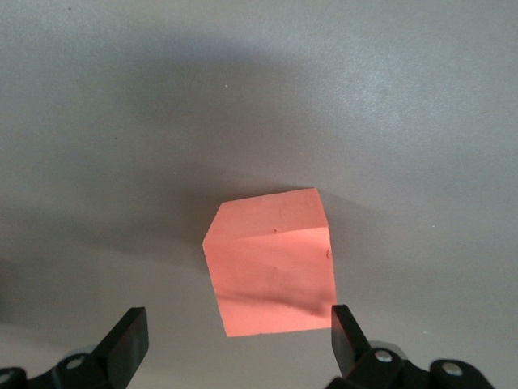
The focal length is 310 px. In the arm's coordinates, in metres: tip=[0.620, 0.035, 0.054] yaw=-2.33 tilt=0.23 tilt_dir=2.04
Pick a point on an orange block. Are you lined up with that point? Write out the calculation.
Orange block: at (267, 243)
Where the gripper would land: (240, 309)
Gap right in the picture ≈ 0.014 m
Gap up in the picture ≈ 0.039 m
Picture right, in the arm's axes = (cos(yaw), sin(yaw)) = (cos(-2.33), sin(-2.33)) = (-0.688, -0.725)
Picture up, in the arm's axes = (-sin(yaw), cos(yaw)) = (0.725, -0.688)
Move = gap right × picture right + gap up × picture up = 0.014 × (-0.688, -0.725) + 0.039 × (0.725, -0.688) = (0.019, -0.037) m
Goal = tip + move = (0.620, 0.035) + (0.019, -0.037) = (0.639, -0.002) m
Length of the move = √(0.019² + (-0.037)²) = 0.042 m
Lined up (within 0.02 m)? 0.042 ≥ 0.02, so no
